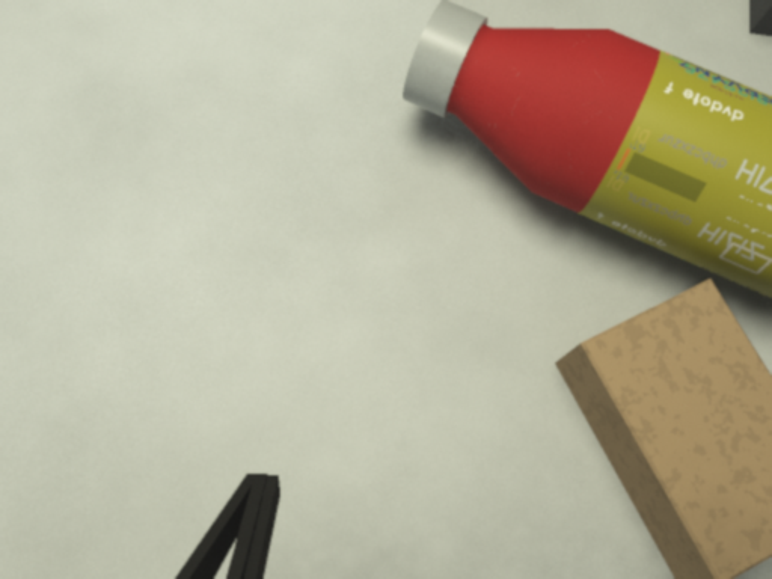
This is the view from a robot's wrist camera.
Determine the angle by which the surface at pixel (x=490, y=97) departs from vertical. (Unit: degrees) 38
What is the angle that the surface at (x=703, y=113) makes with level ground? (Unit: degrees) 2
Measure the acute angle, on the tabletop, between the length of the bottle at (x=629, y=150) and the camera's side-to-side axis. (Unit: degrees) 25
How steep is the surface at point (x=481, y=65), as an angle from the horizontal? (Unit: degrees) 31
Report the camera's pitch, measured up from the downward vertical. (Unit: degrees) 17
